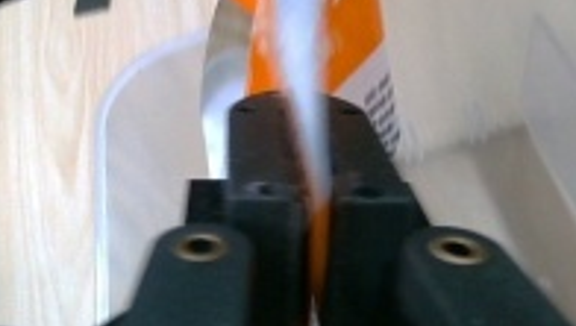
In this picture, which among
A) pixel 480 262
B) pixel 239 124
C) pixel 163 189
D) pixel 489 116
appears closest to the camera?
pixel 480 262

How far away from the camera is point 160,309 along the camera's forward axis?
6.2 cm

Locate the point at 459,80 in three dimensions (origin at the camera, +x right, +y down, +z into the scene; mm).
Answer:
(61, -30, 235)

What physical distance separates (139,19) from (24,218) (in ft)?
0.407

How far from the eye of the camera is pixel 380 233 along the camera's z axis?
7.9 centimetres

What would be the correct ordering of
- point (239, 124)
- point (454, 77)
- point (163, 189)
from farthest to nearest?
point (454, 77) > point (163, 189) > point (239, 124)

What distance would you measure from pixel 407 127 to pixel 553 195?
57 mm

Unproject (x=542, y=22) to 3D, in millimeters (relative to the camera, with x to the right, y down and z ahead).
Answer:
(82, -46, 212)

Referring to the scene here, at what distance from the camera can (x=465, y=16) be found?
21.0 centimetres

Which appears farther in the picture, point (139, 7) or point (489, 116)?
point (139, 7)

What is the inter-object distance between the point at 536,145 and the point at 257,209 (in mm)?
201

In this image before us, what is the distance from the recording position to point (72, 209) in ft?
0.946

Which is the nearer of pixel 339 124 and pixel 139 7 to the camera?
pixel 339 124

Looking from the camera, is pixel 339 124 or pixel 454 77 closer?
pixel 339 124

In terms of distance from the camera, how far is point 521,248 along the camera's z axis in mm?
237

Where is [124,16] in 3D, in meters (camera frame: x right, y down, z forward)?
(-0.092, -0.083, 0.347)

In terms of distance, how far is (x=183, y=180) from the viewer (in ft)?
0.726

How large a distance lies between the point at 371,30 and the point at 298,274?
72 mm

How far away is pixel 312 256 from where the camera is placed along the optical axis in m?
0.084

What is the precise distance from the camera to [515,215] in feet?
0.797

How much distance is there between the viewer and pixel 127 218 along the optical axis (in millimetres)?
181

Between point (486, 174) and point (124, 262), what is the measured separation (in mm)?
146

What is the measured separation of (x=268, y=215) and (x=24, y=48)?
31.9cm
